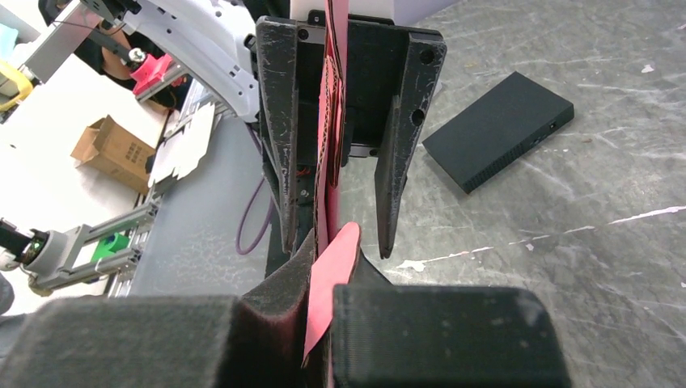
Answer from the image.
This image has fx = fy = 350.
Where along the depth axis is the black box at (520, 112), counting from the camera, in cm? 43.8 cm.
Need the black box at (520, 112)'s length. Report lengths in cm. 16.0 cm.
